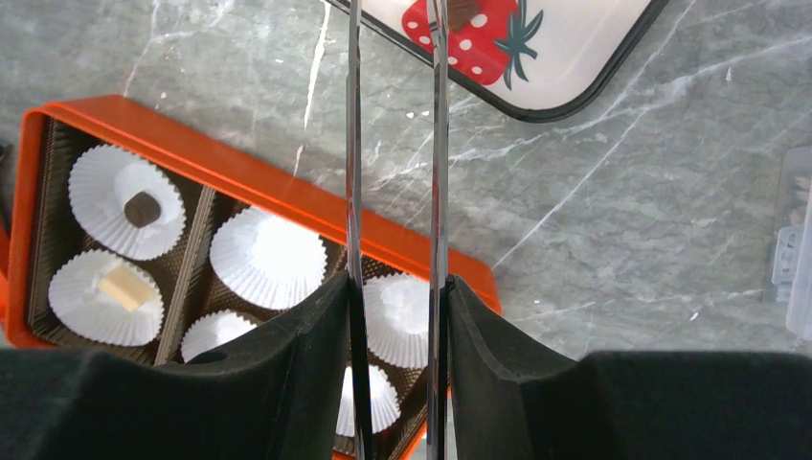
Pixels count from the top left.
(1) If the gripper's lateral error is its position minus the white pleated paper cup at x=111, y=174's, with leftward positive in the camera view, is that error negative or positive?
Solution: Negative
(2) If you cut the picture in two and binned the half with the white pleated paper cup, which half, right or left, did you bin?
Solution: Left
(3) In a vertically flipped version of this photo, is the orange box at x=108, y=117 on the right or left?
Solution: Left
